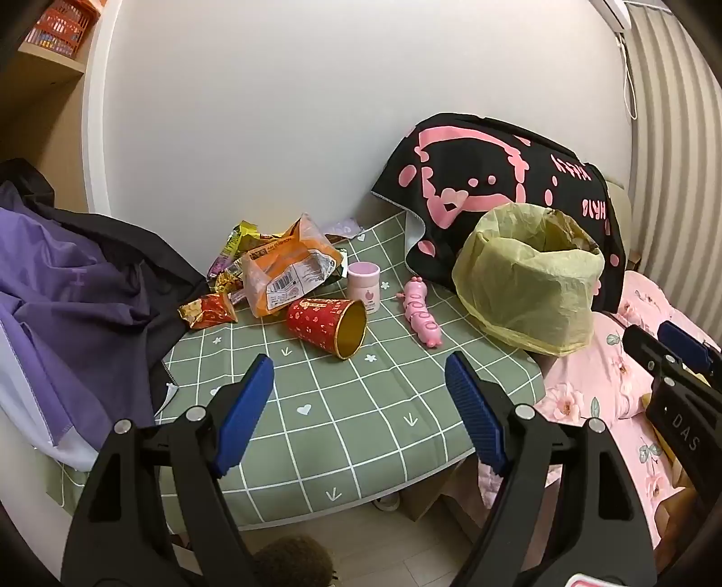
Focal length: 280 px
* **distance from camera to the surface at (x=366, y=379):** 0.295 m
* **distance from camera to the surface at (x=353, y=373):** 0.304 m
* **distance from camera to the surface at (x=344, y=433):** 0.231 m
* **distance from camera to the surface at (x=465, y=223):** 0.501 m
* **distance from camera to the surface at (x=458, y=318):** 0.399 m
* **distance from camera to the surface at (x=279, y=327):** 0.381 m
